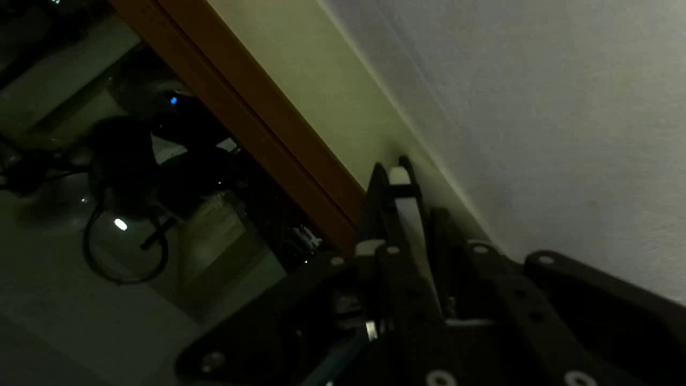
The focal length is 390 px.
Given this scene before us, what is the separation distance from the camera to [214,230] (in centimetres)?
467.8

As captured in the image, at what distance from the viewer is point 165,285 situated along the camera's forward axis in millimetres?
4002

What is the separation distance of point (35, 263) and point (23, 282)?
17.4 centimetres

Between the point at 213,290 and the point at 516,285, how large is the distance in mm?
4396

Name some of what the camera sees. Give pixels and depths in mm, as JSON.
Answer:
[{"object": "pale strip", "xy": [412, 219], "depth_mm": 154}]

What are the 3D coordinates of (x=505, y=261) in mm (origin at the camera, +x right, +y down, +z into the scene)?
(50, 21, 124)

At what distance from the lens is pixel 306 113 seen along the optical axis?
0.269m

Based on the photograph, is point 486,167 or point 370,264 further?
point 486,167

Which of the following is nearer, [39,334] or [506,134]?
[506,134]

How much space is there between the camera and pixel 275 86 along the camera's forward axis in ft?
0.905

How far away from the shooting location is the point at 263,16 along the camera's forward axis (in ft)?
0.663

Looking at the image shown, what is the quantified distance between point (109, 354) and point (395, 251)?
14.010 ft

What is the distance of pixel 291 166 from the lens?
32.9cm

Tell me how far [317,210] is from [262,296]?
24.9cm

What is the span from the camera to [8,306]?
3193 mm

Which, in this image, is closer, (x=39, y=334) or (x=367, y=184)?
(x=367, y=184)

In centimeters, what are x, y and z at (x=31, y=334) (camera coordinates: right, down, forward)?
(-261.3, 117.0, 327.3)

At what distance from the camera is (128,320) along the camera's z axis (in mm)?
3571
